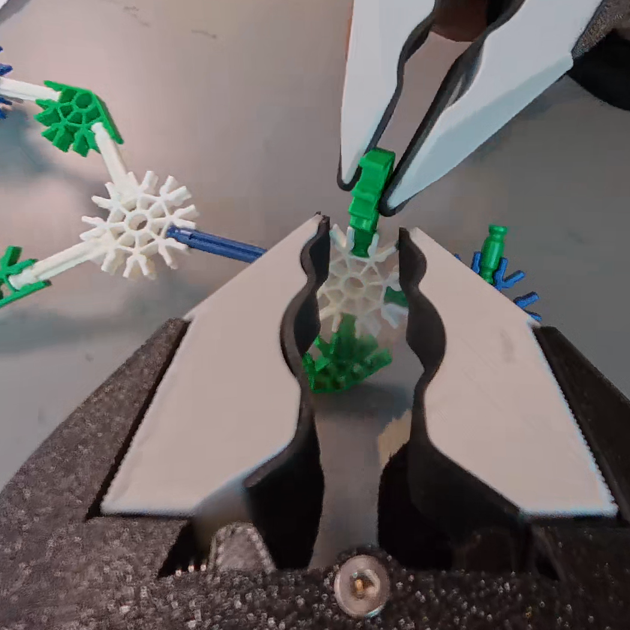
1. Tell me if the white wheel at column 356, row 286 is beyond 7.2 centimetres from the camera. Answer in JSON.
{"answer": true}
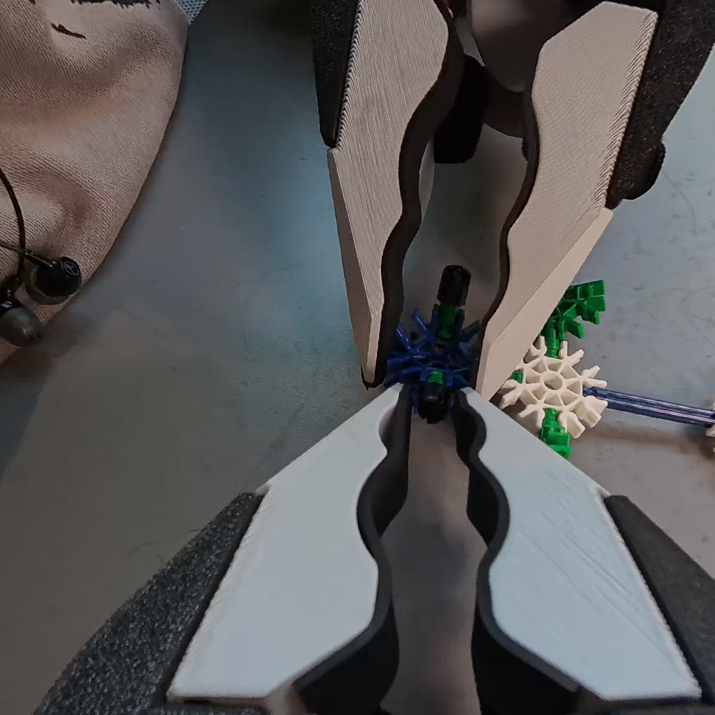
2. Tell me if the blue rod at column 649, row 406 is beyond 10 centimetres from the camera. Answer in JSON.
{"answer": true}
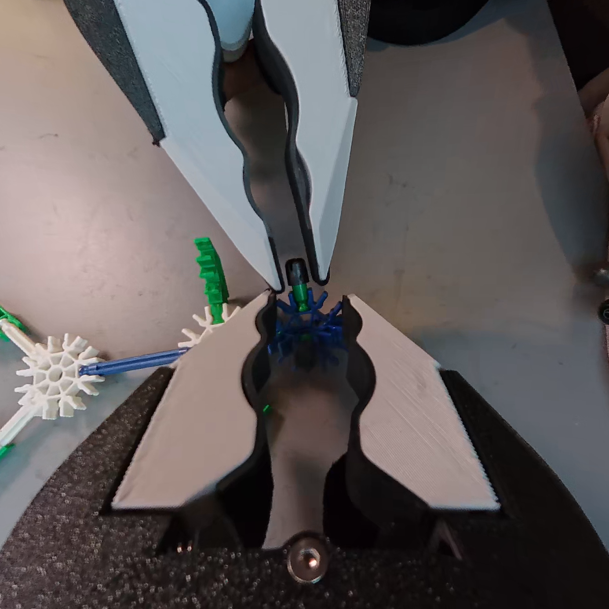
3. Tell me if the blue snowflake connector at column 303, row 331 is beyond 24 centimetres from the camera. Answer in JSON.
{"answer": false}
